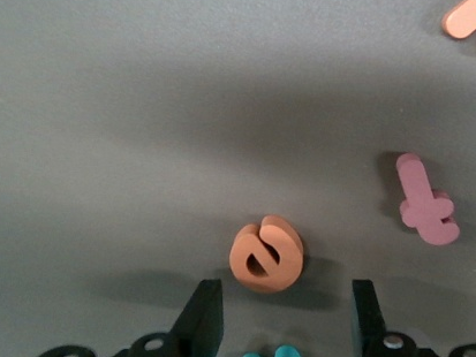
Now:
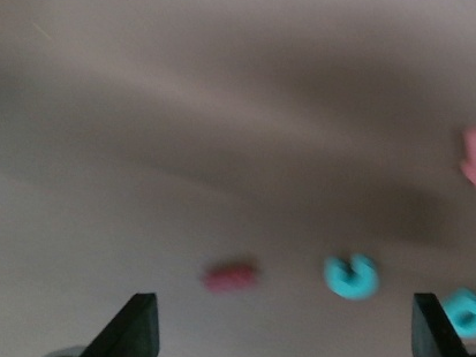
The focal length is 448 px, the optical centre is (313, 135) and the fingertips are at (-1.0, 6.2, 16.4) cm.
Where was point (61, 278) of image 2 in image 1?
out of view
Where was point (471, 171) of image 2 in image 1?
[410, 213]
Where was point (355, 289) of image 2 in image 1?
out of view
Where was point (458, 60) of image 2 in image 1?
[365, 60]
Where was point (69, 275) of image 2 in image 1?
out of view
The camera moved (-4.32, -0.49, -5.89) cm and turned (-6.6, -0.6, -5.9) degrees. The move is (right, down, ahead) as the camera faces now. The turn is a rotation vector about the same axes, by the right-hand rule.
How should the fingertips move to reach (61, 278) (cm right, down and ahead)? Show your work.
Same point in image 1: out of view, so can't triangulate
Depth ~ 25.4 cm
Right of the camera = (x - centre x) * depth / focal length = (61 - 313) * 25.4 / 448 = -14.3 cm
Down from the camera = (y - centre y) * depth / focal length = (278 - 135) * 25.4 / 448 = 8.1 cm
From the fingertips = (right, down, depth) - fingertips = (-14.3, 8.1, 25.4) - (-1.0, 6.2, 16.4) = (-13.3, 1.9, 9.0) cm
If I closed now, would that point be between the fingertips? no
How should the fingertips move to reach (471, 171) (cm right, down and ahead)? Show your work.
Same point in image 1: (410, 213)
Lens distortion: small
Without the rotation = (410, 213) rotated by (6.6, 0.6, 5.9) degrees = (408, 170)
Disparity in x = 408 - 471 = -63 px
Pixels from centre = 408 - 313 = 95 px
Depth = (focal length * move right - pixels from centre * move ahead) / disparity = (448 * (-4.32) - 95 * (-5.89)) / (-63) = (-1935.36 - (-559.55)) / (-63) = -1375.81 / (-63) = 21.8 cm
Right of the camera = (x - centre x) * depth / focal length = (471 - 313) * 21.8 / 448 = 7.7 cm
Down from the camera = (y - centre y) * depth / focal length = (171 - 135) * 21.8 / 448 = 1.8 cm
From the fingertips = (right, down, depth) - fingertips = (7.7, 1.8, 21.8) - (-1.0, 6.2, 16.4) = (8.7, -4.4, 5.4) cm
If I closed now, would that point be between the fingertips? no
